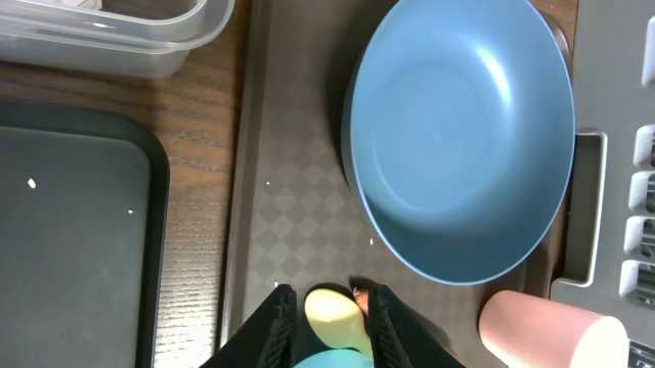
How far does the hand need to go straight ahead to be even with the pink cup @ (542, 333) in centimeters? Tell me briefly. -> 9.9 cm from the fingertips.
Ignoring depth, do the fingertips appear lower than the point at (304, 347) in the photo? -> No.
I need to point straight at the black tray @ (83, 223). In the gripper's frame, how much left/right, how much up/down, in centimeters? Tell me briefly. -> It's 12.6 cm left and 2.0 cm down.
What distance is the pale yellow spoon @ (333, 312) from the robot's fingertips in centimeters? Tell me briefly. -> It's 14.2 cm.
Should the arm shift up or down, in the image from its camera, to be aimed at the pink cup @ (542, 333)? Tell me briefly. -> It's down.
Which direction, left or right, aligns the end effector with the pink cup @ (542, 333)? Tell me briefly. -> Right for the pink cup @ (542, 333).
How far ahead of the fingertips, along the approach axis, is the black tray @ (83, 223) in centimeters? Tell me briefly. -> The black tray @ (83, 223) is 7.2 cm ahead.
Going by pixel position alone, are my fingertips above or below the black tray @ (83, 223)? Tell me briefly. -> In the image, the fingertips are below the black tray @ (83, 223).
